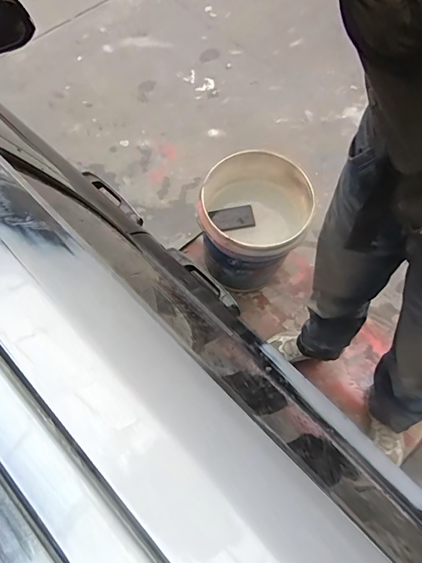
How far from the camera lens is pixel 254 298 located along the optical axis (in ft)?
4.58

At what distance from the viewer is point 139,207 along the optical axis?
2278 mm

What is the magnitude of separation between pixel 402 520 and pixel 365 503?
57 millimetres

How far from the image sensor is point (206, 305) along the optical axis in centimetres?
85.0

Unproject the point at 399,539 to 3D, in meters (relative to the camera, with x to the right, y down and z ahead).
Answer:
(0.288, 0.395, 0.598)

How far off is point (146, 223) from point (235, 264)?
1.21 m

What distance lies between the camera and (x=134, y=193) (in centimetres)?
233.2

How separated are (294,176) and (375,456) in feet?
2.48

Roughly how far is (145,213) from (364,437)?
178.7 centimetres

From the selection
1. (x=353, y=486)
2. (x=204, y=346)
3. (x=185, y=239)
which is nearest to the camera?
(x=353, y=486)

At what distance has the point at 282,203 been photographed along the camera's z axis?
1.23 meters

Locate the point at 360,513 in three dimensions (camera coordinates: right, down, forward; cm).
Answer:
(24.2, 37.7, 63.3)

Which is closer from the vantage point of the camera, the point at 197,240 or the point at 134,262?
the point at 134,262

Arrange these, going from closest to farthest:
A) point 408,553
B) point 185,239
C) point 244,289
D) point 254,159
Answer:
point 408,553 < point 254,159 < point 244,289 < point 185,239

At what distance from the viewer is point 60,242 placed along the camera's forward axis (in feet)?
1.05

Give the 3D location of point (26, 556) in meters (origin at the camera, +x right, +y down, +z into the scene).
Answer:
(-0.099, 0.148, 0.198)

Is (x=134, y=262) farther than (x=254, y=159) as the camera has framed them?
No

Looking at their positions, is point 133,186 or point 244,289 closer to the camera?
point 244,289

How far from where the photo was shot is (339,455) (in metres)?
0.71

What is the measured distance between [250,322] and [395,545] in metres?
0.84

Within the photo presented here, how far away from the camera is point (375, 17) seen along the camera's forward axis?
0.838 feet

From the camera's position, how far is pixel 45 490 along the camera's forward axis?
0.20m

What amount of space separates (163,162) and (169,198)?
0.27m
